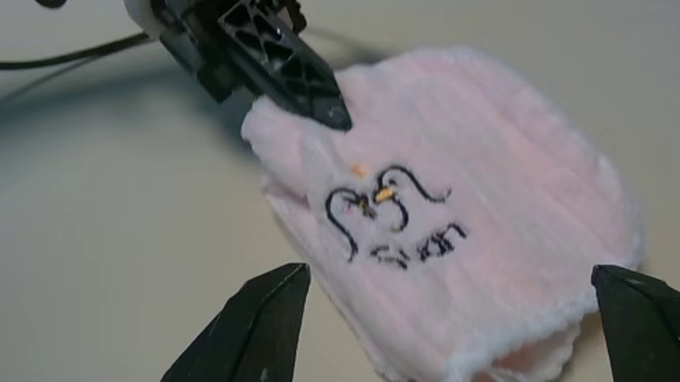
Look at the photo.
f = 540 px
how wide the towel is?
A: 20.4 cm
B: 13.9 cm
B
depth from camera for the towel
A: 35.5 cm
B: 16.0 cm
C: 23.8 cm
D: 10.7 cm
C
